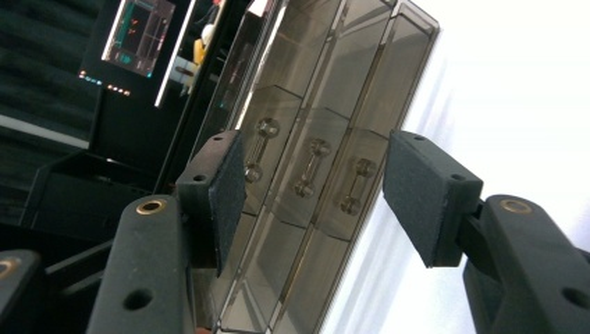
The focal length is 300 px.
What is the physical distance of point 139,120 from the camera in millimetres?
1389

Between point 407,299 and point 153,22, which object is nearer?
point 407,299

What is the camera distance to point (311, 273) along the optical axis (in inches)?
7.62

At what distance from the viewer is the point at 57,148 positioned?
1584 millimetres

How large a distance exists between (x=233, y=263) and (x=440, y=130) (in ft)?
0.46

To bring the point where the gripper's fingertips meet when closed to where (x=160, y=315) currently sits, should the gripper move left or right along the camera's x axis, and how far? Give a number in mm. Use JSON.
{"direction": "left", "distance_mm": 25}

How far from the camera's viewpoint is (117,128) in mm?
1366

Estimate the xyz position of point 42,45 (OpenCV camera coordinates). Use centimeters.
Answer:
(-128.4, -62.0, 152.3)

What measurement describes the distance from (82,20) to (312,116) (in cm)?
193.3

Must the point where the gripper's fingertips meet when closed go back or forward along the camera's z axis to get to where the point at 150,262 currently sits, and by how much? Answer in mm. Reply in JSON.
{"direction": "back", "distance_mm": 52}

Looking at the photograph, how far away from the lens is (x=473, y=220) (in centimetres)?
7.6

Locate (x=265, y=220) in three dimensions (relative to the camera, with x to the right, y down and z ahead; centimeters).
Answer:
(-1.7, 3.1, 17.5)

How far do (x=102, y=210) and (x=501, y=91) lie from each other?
46.88 inches

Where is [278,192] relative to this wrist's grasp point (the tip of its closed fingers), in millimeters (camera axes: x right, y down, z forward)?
(-14, 19, 68)

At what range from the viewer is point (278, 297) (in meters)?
0.19

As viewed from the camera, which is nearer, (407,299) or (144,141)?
(407,299)

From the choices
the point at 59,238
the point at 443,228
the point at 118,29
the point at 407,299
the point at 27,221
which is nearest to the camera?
the point at 443,228

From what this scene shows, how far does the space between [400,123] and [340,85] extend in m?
0.05

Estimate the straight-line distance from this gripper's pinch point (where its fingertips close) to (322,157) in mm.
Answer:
74

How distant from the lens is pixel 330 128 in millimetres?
181

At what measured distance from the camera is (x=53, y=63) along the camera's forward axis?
1.54 meters

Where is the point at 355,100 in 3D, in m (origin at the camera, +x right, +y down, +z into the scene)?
(0.037, -0.040, 0.184)

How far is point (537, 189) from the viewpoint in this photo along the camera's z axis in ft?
0.39

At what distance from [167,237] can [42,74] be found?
2.00m

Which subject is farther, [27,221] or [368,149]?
[27,221]

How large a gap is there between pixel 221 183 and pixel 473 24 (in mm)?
177

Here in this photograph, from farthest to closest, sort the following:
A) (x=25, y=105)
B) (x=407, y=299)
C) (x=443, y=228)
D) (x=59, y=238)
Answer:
(x=25, y=105) > (x=59, y=238) > (x=407, y=299) > (x=443, y=228)
